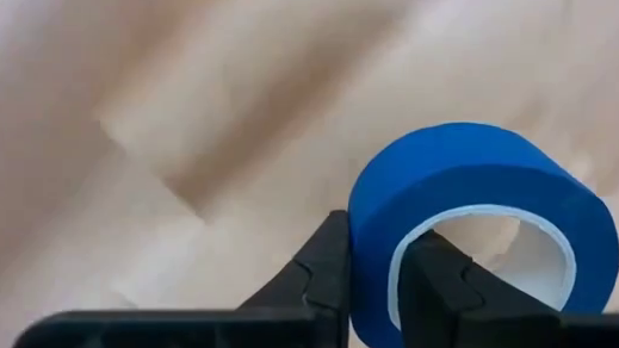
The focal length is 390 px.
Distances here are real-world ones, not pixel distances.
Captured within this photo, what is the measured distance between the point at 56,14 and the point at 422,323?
13.2 cm

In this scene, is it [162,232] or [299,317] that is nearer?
[299,317]

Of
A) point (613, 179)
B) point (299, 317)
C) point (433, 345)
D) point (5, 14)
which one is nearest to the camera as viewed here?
point (299, 317)

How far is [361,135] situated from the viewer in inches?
5.34

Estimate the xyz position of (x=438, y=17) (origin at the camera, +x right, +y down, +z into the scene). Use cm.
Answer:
(4.4, -5.3, 12.8)

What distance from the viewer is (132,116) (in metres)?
0.127

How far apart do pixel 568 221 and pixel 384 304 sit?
4.9cm

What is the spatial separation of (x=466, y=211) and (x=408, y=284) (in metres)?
0.023

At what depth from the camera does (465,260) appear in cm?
7.3

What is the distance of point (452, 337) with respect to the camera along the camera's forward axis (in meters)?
0.060

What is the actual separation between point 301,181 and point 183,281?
5.7cm

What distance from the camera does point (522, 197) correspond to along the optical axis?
0.087 meters

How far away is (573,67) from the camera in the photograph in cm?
13.6

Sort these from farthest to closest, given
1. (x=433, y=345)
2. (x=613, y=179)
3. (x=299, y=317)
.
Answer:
(x=613, y=179)
(x=433, y=345)
(x=299, y=317)

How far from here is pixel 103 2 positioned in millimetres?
118

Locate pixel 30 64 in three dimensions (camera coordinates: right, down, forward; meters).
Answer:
(-0.085, -0.033, 0.121)

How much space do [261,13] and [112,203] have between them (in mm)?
80

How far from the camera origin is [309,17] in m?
0.124

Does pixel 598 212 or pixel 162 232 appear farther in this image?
pixel 162 232

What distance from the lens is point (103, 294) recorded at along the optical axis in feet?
0.467

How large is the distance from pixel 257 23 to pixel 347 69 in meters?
0.033

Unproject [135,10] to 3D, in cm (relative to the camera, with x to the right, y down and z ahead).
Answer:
(-5.3, -5.0, 12.0)

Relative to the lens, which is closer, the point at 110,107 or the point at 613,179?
the point at 110,107
